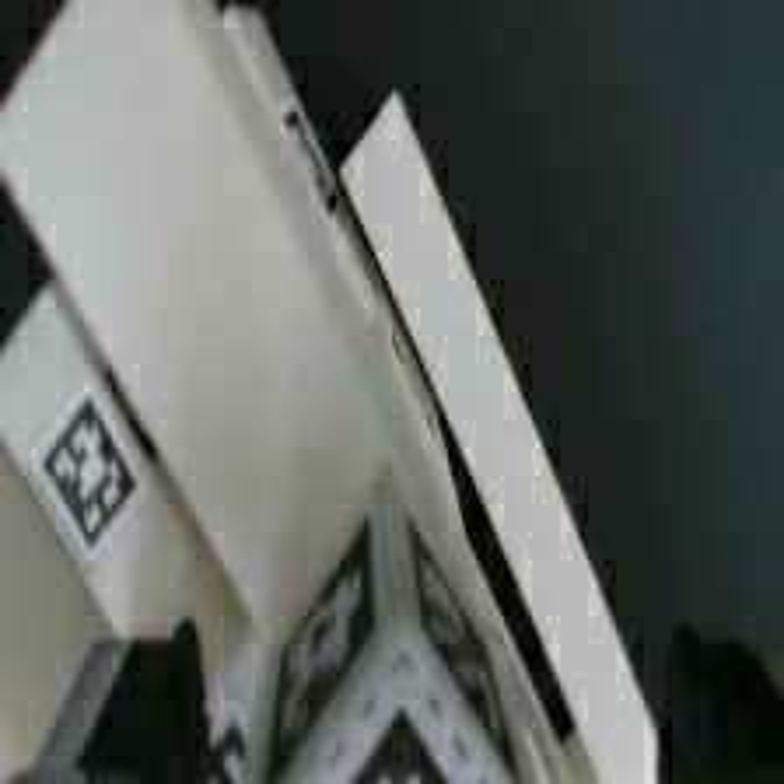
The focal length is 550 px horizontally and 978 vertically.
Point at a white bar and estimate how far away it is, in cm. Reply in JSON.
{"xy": [393, 190], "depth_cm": 15.2}
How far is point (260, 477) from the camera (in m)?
0.093
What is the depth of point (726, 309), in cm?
19.6
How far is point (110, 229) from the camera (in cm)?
8.5
